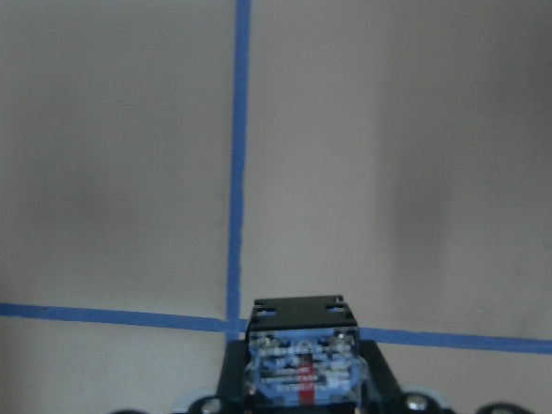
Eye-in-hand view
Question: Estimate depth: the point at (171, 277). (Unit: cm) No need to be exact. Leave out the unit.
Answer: 29

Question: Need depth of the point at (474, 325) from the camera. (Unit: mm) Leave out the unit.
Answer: 281

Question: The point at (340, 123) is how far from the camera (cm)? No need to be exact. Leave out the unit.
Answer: 28

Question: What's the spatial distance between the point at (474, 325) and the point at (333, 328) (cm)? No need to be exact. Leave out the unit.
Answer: 19

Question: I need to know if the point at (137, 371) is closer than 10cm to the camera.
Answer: No.

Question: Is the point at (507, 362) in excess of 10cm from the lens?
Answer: Yes.

